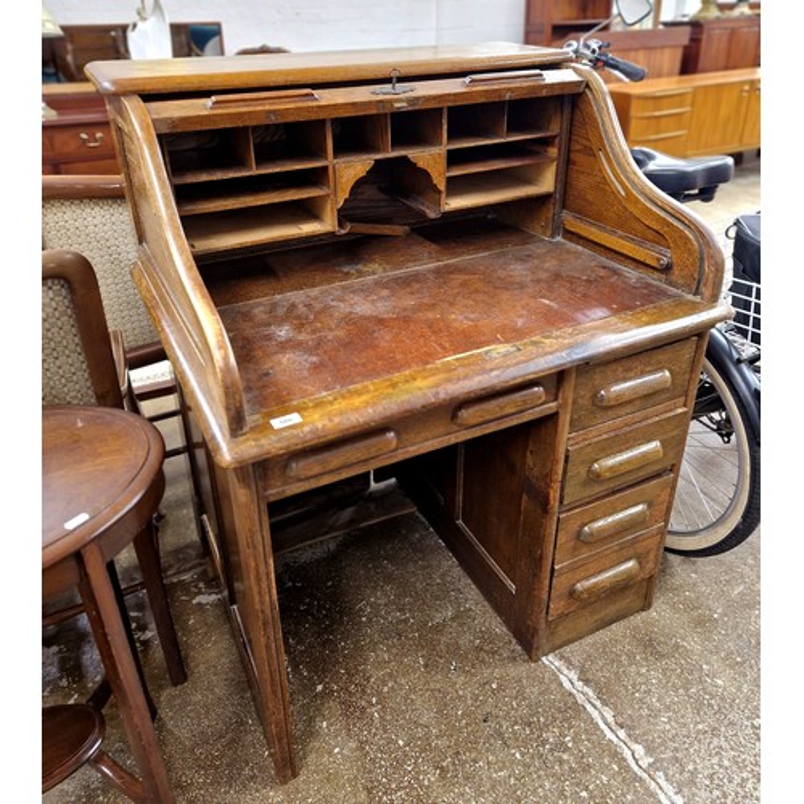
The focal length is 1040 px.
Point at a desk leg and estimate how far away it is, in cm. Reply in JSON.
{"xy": [262, 619], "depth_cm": 204.0}
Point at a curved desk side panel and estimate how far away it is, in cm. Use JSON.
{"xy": [177, 283], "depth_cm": 192.3}
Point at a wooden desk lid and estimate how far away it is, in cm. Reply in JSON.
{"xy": [307, 66], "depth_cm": 213.6}
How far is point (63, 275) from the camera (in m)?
2.112
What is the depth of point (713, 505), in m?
3.038
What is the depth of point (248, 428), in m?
1.802
